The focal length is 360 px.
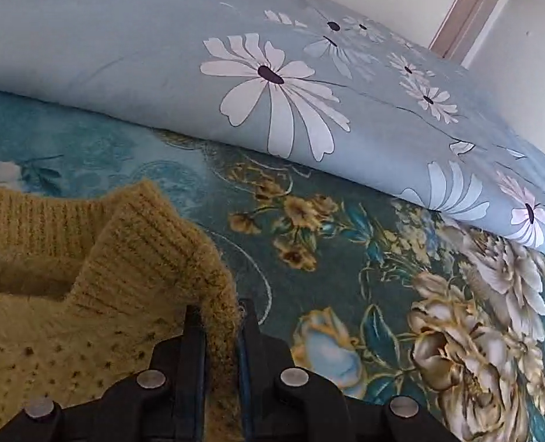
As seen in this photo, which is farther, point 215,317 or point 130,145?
point 130,145

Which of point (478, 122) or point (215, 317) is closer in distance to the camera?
point (215, 317)

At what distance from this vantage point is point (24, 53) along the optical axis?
30.0cm

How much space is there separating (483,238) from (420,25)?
1.412m

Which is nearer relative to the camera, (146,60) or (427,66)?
(146,60)

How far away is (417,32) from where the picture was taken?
146.1 centimetres

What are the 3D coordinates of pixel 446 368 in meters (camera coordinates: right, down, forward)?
(0.170, 0.137, 0.293)

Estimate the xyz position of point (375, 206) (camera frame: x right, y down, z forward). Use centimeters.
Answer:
(12.2, -1.7, 40.9)

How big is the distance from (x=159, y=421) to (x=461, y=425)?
0.312 m

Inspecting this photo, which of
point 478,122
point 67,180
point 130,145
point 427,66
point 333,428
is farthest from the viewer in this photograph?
point 427,66

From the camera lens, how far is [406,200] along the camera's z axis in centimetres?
44.6

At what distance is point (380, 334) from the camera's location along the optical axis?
0.953 ft

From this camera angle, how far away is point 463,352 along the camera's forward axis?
0.315m

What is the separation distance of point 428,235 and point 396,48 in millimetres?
751

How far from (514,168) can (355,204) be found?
41.8 cm

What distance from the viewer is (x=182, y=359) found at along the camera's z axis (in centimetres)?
8.4

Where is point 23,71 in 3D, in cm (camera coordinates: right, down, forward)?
(-27.2, -17.1, 30.4)

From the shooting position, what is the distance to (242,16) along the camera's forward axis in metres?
0.540

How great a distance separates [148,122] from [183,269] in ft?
0.942

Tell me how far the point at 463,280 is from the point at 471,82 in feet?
3.188

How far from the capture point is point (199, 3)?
0.525m

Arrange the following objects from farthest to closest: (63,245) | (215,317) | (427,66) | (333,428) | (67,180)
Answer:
1. (427,66)
2. (67,180)
3. (63,245)
4. (215,317)
5. (333,428)

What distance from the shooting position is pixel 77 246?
149mm
